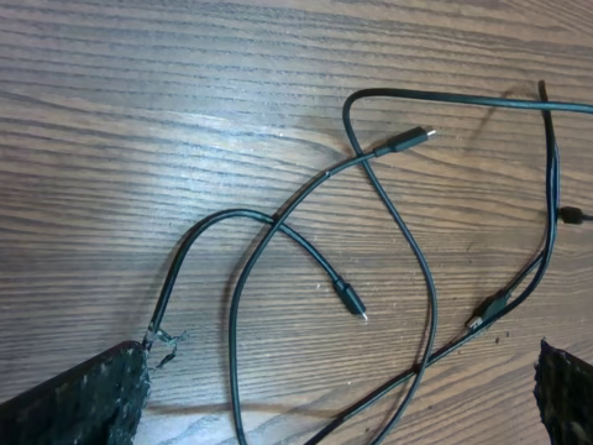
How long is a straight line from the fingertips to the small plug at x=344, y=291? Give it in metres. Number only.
0.163
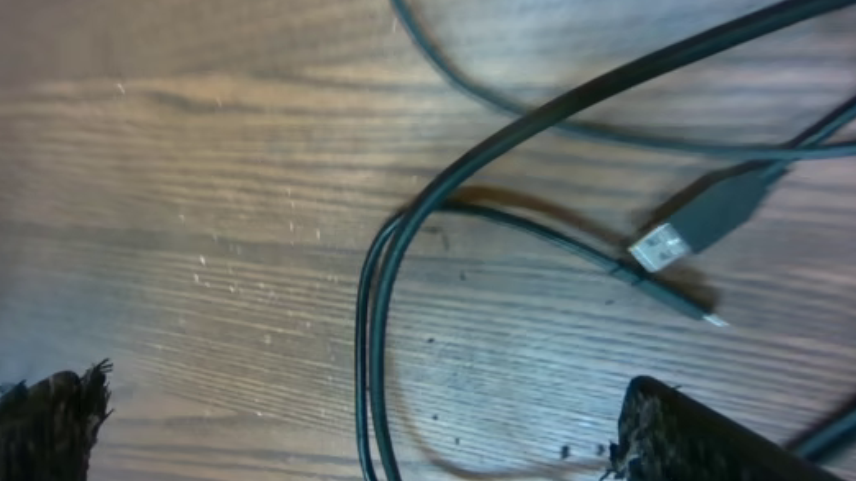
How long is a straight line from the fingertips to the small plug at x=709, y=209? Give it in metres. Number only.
0.130
